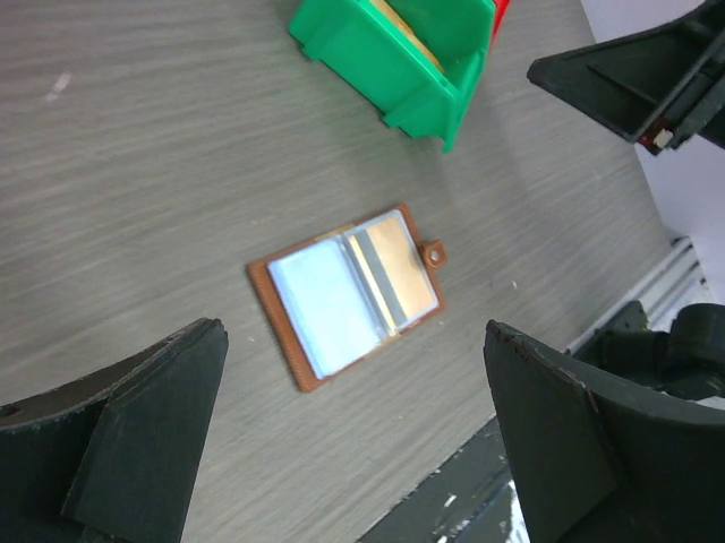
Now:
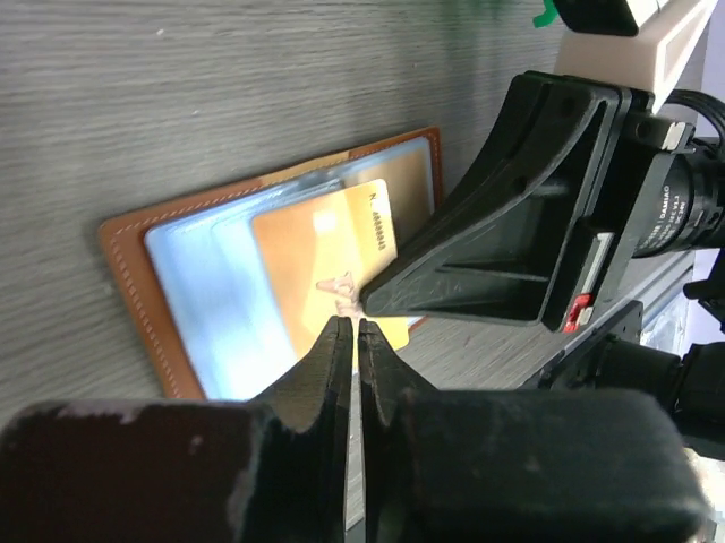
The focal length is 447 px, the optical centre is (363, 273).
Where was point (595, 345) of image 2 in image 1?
[597, 341]
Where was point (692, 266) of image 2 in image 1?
[697, 261]
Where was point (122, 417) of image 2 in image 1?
on the gripper
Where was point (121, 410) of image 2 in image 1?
on the gripper
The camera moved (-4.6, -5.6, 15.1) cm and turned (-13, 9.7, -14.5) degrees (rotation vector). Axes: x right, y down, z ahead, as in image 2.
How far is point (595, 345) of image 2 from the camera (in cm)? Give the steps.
In image 1: (597, 341)
Lens distortion: small
With the camera's turn undone = (597, 341) rotated by (13, -9.7, 14.5) degrees = (495, 281)
Shift in x = 495 - 595 = -100 px
Pixels from centre = 495 - 363 = 132 px
Depth = (focal length · move right - pixels from centre · move ahead) / shift = (447 · (-4.6) - 132 · 15.1) / (-100) = (-2056.2 - 1993.2) / (-100) = -4049.4 / (-100) = 40.5 cm
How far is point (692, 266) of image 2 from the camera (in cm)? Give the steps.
In image 1: (697, 261)
Lens distortion: small
With the camera's turn undone = (697, 261) rotated by (13, -9.7, 14.5) degrees = (600, 233)
Shift in x = 600 - 692 = -92 px
Pixels from centre = 600 - 363 = 237 px
Depth = (focal length · move right - pixels from centre · move ahead) / shift = (447 · (-4.6) - 237 · 15.1) / (-92) = (-2056.2 - 3578.7) / (-92) = -5634.9 / (-92) = 61.2 cm
